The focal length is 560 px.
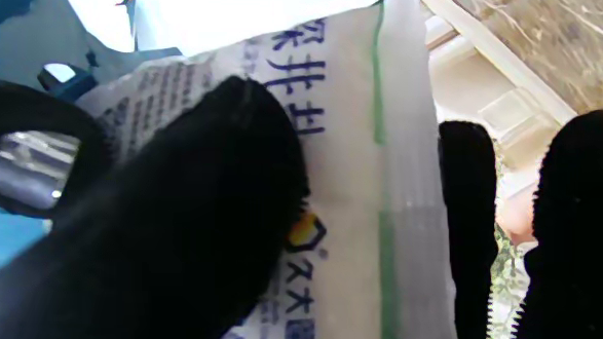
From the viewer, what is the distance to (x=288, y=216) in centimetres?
8.4

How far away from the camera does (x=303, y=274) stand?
0.084 m

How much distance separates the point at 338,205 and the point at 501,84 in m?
0.862

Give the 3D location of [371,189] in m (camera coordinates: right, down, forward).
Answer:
(0.011, 0.003, 0.089)

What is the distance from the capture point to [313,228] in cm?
8.7

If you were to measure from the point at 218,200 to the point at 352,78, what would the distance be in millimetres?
35

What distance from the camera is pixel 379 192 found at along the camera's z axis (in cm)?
8.9

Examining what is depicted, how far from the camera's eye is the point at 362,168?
9.0 centimetres

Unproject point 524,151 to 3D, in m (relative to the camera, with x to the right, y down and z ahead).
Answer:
(0.320, -0.027, 0.777)

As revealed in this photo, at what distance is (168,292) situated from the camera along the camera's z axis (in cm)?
6.9

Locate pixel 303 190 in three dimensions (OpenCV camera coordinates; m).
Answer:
(0.001, 0.003, 0.088)

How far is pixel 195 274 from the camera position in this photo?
0.235 ft

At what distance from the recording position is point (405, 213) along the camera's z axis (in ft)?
0.288

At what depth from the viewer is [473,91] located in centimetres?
90.2
